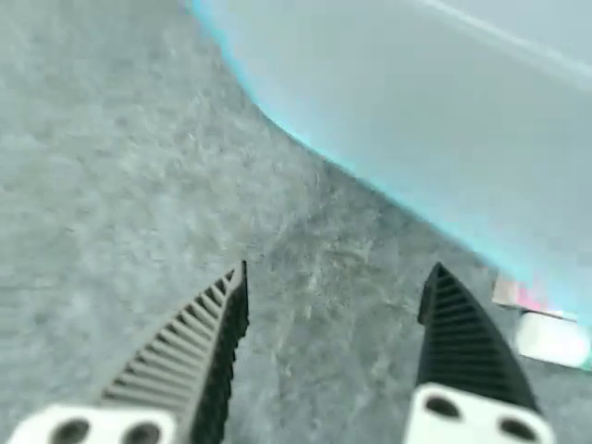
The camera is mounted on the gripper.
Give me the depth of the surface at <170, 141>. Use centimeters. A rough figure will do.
Around 19 centimeters
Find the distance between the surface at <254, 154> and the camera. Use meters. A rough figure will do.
Around 0.19 meters
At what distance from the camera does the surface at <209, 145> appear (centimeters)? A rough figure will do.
Around 19 centimeters
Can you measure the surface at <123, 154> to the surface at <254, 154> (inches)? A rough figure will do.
Around 2 inches
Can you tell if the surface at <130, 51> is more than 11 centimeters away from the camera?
Yes
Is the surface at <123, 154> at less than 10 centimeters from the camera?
No
